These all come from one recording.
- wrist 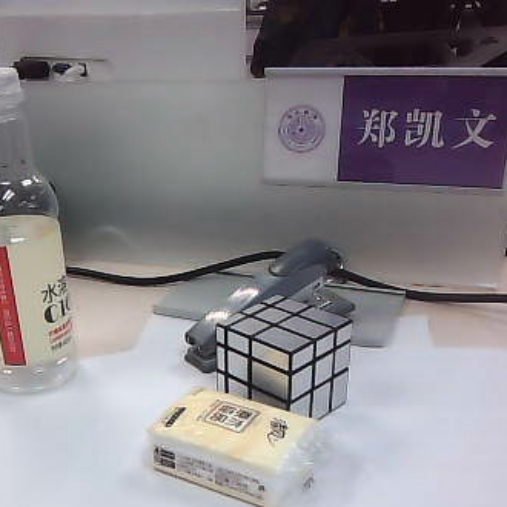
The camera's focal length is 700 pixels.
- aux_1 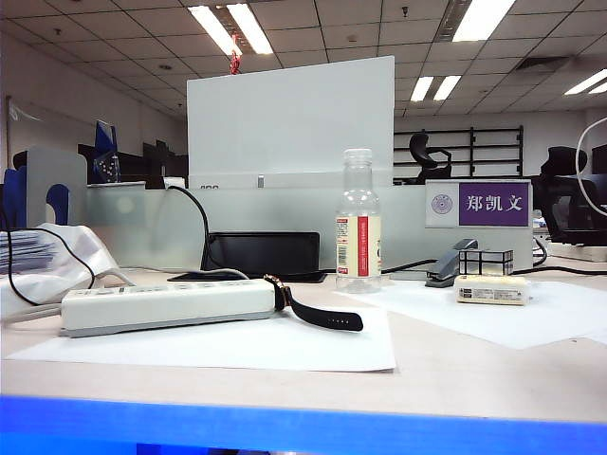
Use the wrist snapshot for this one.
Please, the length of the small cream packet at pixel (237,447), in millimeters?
87
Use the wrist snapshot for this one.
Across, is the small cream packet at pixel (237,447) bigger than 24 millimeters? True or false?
true
